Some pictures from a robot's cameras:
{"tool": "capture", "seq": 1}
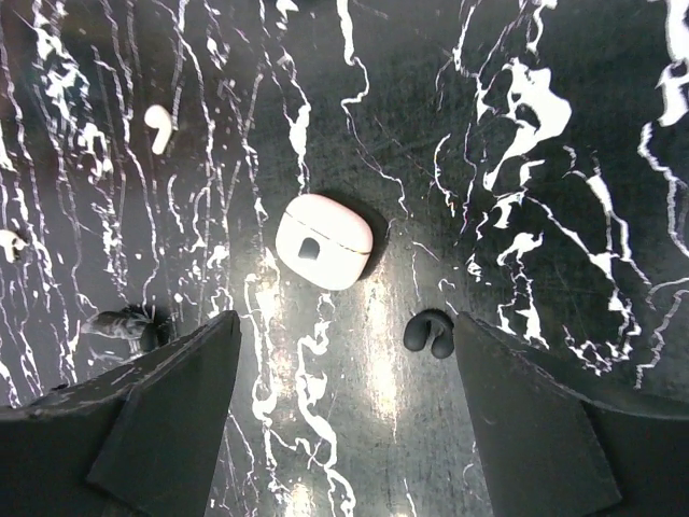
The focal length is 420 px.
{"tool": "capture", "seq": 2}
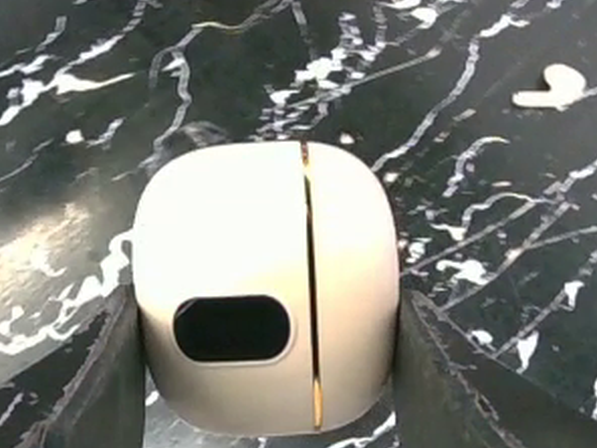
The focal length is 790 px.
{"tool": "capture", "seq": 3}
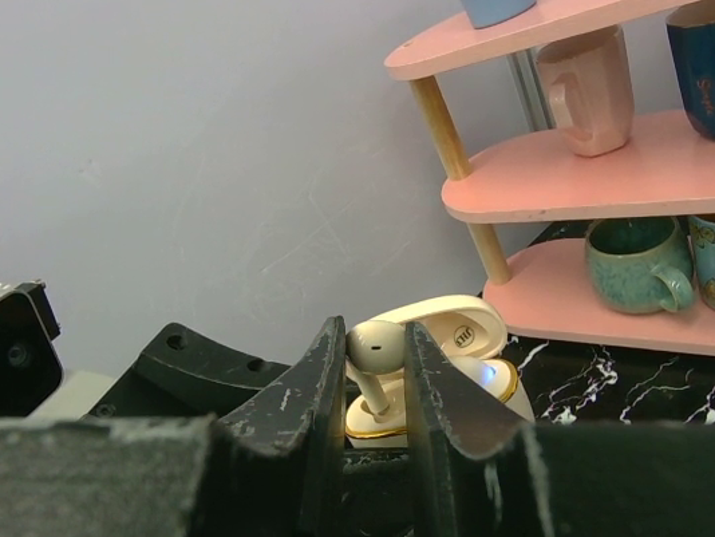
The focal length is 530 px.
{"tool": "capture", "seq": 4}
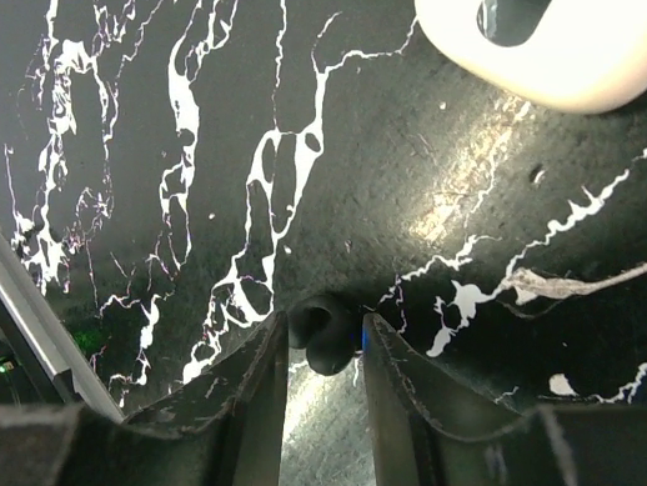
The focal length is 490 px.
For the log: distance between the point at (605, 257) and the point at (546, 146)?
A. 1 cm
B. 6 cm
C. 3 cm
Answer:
C. 3 cm
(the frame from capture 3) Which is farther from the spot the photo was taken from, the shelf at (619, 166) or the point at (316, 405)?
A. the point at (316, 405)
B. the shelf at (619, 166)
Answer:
B. the shelf at (619, 166)
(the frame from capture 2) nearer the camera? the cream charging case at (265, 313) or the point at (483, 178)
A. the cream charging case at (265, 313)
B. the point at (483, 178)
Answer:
A. the cream charging case at (265, 313)
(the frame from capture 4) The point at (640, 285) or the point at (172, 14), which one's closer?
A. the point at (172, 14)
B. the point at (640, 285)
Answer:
B. the point at (640, 285)
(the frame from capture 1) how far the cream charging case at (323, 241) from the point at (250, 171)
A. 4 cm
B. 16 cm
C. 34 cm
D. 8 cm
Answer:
D. 8 cm
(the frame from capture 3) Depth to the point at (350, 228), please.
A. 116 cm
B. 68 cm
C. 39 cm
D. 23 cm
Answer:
B. 68 cm
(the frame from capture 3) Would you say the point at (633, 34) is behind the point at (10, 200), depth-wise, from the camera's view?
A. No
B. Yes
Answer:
B. Yes
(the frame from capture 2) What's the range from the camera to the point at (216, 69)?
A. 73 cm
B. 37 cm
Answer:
B. 37 cm
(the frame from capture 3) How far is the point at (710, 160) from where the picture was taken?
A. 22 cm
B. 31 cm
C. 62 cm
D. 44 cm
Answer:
D. 44 cm
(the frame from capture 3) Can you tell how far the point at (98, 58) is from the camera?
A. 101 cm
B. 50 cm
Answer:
B. 50 cm
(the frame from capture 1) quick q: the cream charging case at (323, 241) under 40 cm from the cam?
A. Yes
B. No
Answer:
A. Yes
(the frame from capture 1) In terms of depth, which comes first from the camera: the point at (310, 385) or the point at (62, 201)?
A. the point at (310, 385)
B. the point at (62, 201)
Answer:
A. the point at (310, 385)
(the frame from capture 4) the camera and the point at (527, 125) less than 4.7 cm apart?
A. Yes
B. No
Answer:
B. No
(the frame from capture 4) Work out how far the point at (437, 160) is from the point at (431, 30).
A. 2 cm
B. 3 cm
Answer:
B. 3 cm
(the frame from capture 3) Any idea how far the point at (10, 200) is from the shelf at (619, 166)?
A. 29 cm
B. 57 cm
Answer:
B. 57 cm
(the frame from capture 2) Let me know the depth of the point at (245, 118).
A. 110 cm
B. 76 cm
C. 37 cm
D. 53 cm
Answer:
C. 37 cm
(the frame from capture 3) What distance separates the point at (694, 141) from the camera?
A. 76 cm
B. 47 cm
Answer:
B. 47 cm
